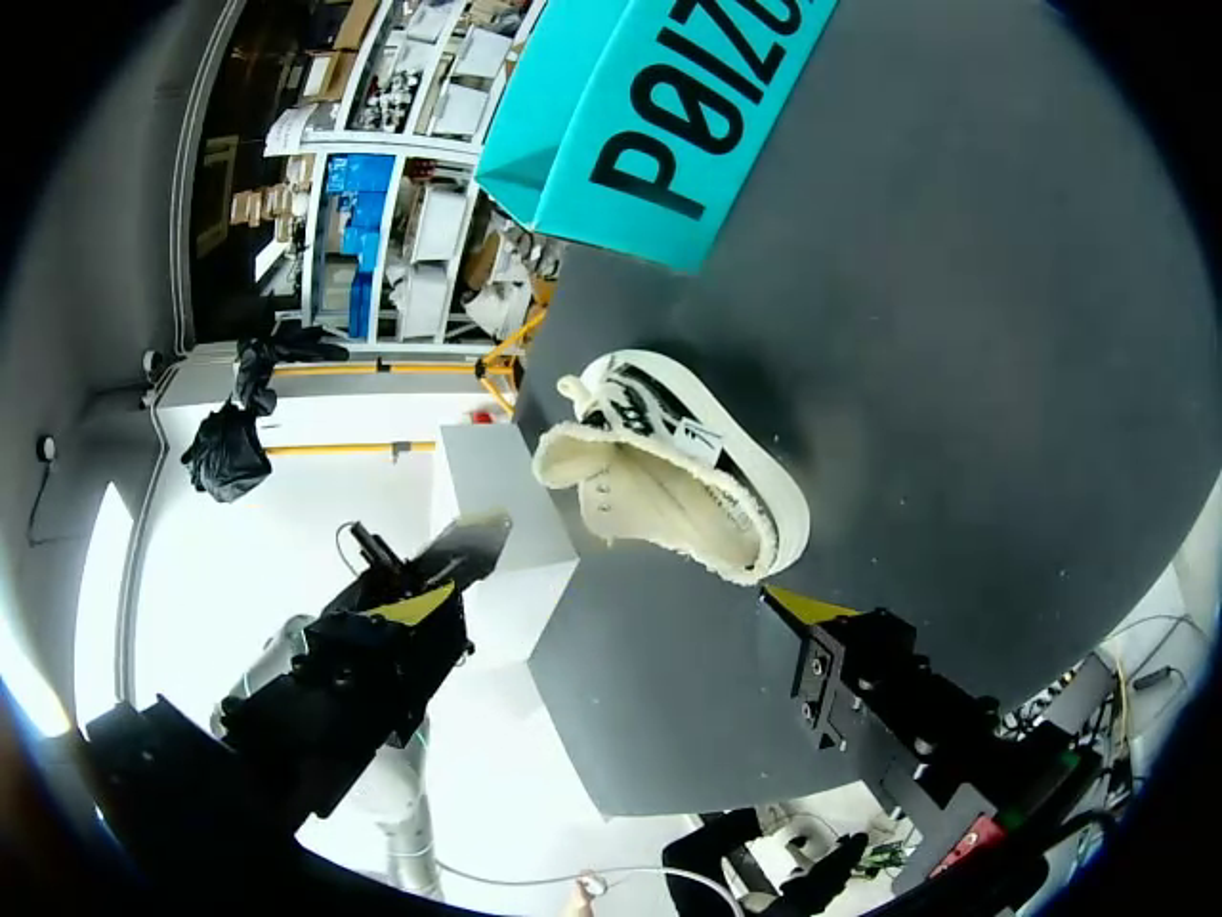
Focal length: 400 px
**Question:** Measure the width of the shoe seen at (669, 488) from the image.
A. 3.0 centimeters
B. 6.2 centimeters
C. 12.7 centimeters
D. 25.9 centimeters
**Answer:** C

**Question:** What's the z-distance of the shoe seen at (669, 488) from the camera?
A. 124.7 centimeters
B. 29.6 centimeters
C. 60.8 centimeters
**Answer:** B

